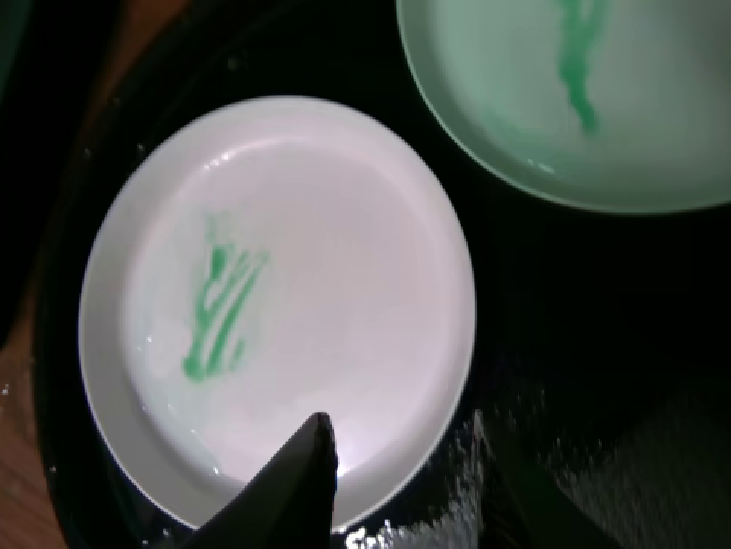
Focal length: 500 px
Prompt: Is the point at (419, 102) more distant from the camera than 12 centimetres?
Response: yes

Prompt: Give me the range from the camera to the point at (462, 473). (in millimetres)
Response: 192 millimetres

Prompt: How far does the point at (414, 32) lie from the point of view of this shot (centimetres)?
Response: 20.1 centimetres

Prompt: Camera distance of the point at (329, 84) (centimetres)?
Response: 23.2 centimetres

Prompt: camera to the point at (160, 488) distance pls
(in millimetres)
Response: 217 millimetres

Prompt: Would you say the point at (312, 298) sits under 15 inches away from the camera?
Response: yes

